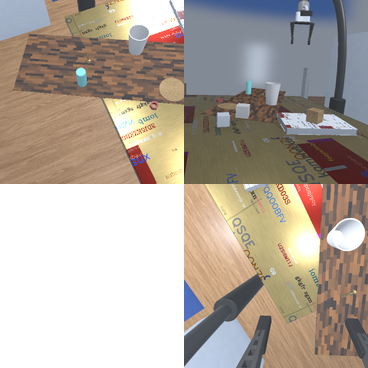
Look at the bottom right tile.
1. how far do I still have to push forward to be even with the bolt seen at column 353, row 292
Around 10.1 inches
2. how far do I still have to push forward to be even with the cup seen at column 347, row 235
Around 11.4 inches
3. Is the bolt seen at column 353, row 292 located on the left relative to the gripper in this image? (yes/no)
No
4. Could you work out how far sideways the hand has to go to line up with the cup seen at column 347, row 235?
5.4 inches right
